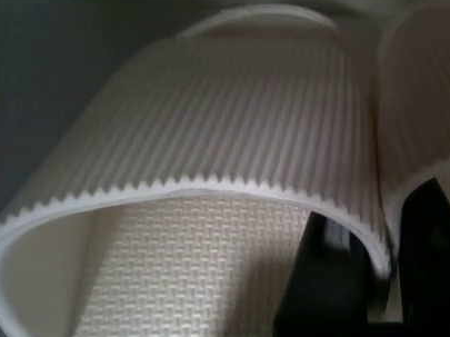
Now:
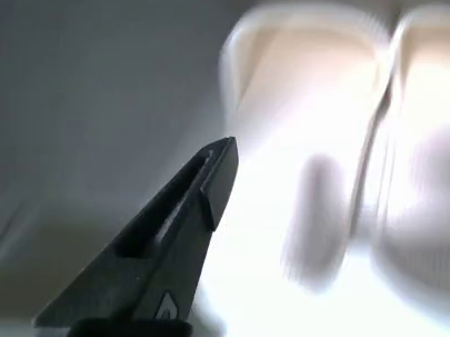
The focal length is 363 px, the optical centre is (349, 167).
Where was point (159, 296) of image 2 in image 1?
on the gripper
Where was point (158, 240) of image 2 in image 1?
on the gripper
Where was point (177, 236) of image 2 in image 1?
on the gripper
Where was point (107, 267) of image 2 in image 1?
on the gripper
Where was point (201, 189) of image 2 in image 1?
on the gripper
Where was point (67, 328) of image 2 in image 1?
on the gripper
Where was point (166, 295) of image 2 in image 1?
on the gripper
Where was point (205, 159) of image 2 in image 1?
on the gripper
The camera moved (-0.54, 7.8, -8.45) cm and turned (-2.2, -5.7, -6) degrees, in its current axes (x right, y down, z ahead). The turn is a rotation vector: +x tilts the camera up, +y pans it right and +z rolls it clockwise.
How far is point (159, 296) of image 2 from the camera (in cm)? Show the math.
Match in image 1: it moves with the camera, so can't triangulate
Depth ≈ 7.6 cm
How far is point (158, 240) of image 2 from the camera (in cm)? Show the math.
Match in image 1: it moves with the camera, so can't triangulate
Depth ≈ 8.3 cm
